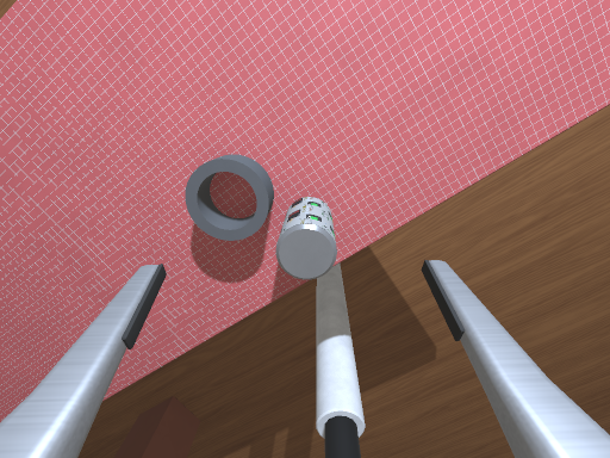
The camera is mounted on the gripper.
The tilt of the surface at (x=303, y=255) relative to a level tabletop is 0°.
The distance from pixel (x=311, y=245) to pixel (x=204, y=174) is 164 mm.
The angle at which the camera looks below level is 70°.
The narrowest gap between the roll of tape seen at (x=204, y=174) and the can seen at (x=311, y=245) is 23 mm.
